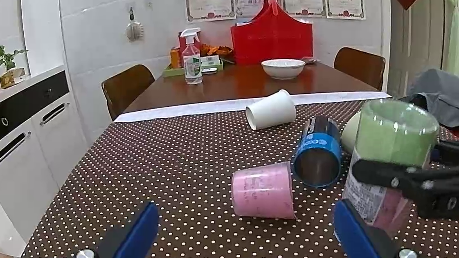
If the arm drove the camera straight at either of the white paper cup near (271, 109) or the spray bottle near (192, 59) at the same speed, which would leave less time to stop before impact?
the white paper cup

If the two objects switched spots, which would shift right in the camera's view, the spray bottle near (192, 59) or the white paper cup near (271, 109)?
the spray bottle

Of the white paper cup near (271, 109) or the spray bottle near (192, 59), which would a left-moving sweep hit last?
the spray bottle

